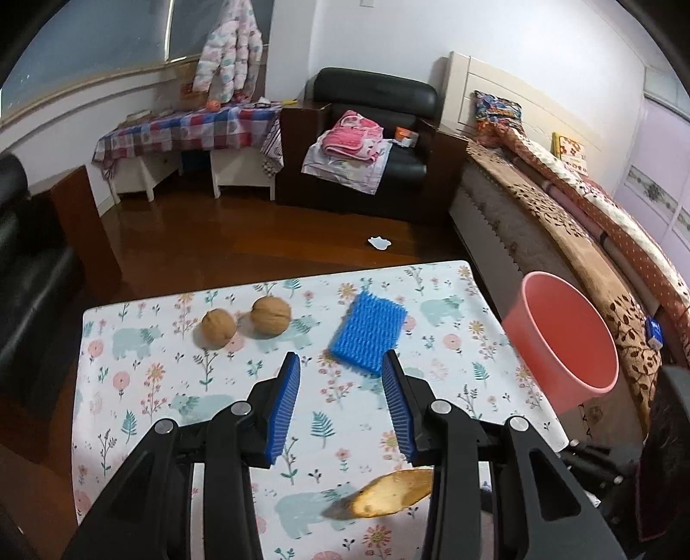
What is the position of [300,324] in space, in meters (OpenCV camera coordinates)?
(-0.044, 0.033, 0.269)

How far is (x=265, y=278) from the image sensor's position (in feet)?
3.34

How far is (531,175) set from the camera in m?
0.94

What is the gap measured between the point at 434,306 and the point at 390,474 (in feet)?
0.67

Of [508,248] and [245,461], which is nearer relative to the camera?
[245,461]

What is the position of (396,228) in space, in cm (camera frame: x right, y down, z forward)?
(28.1, -32.9, 133.8)

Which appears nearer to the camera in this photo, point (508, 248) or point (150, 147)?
point (508, 248)

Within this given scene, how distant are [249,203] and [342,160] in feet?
1.96

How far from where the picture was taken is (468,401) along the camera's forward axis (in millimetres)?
230

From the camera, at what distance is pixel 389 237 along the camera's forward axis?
4.196 ft

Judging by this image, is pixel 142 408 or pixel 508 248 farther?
pixel 508 248

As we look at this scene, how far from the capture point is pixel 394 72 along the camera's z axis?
1333 millimetres

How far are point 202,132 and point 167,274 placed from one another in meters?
0.75

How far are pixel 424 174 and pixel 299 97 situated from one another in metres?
1.05

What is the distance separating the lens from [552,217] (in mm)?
648

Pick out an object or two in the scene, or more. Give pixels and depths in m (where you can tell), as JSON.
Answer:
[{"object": "checked table", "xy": [185, 129], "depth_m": 1.021}, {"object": "bed", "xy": [582, 224]}, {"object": "blue foam net sleeve", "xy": [367, 333]}, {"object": "floor", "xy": [379, 243], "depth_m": 1.229}, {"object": "yellow peel", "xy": [388, 495], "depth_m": 0.155}, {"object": "pink bin", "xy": [565, 344], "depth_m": 0.359}]

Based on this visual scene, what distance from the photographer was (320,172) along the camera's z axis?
3.826 feet

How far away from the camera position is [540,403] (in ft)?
0.72
